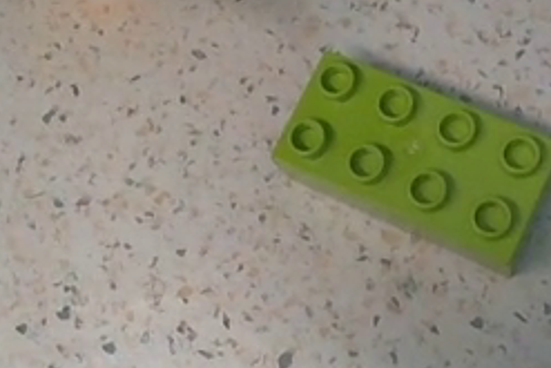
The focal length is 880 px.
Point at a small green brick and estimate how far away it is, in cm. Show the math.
Pixel: (442, 168)
Opposite edges: (298, 106), (536, 208)
Apparent size = sqrt((536 - 298)^2 + (208 - 106)^2) = 259 px
Actual size: about 6.3 cm
Distance = focal length * actual size / apparent size = 880 * 6.3 / 259 = 21.4 cm
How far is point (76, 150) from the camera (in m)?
0.248
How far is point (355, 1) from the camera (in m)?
0.244
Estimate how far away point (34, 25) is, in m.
0.263
